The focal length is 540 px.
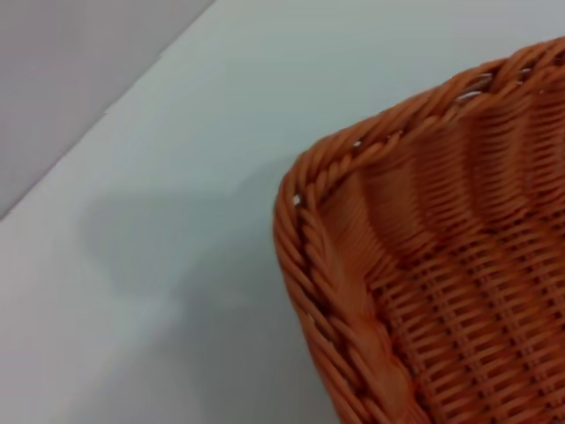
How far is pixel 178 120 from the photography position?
290mm

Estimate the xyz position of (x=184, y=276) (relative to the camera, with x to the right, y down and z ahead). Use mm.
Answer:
(-45, 31, 264)

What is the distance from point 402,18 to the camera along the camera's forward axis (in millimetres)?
301

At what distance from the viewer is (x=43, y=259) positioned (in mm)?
270

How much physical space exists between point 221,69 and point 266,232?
3.83 inches

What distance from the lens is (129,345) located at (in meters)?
0.26

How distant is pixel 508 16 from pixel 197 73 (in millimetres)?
173

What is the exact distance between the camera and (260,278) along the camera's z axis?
261mm

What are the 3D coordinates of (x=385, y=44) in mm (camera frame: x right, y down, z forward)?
(60, -93, 297)

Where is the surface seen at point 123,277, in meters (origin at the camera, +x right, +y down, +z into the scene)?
(-0.075, 0.031, 0.265)

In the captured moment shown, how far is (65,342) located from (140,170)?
9.2 cm

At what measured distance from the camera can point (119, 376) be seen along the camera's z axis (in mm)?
252

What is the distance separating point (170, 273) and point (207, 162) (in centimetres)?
6.1

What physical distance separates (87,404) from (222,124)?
152 millimetres

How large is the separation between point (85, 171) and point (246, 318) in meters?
0.12

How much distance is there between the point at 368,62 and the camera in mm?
294

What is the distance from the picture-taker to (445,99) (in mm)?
194

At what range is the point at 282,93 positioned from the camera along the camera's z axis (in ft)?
0.96
